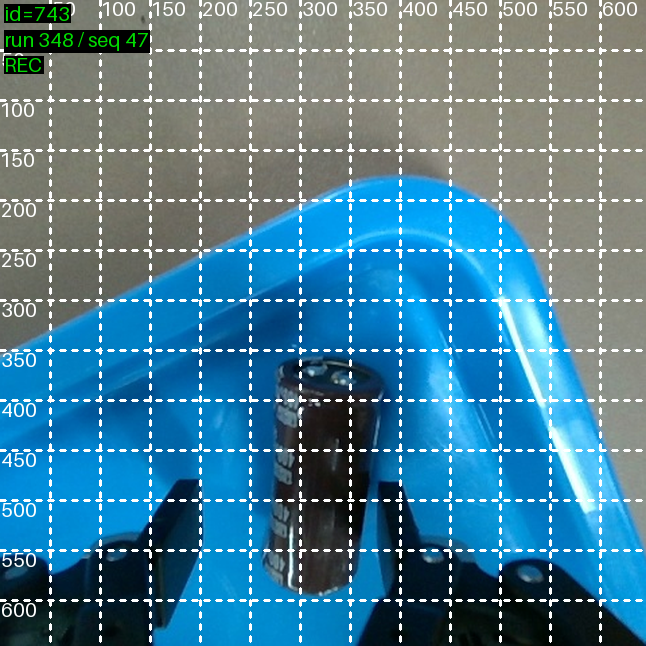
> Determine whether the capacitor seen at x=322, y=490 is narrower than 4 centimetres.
yes
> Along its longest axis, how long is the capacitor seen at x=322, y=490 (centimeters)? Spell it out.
seven centimetres
